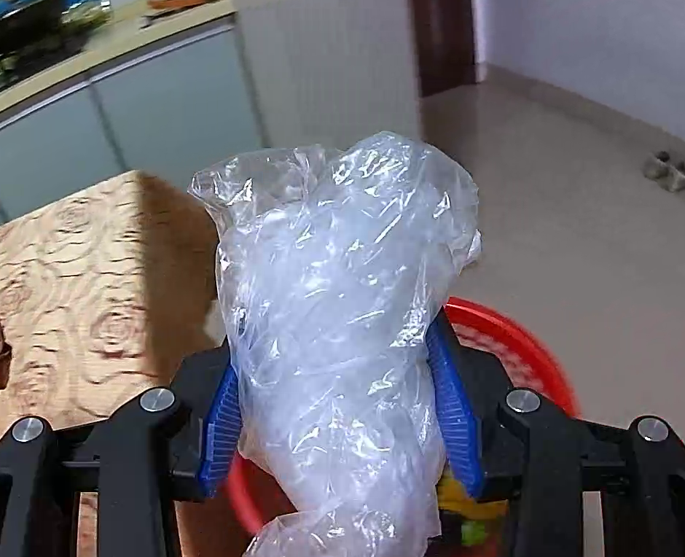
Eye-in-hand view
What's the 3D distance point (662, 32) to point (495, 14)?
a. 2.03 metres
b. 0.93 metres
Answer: b
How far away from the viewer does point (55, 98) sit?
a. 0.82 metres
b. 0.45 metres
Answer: a
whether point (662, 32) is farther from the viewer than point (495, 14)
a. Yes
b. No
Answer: b
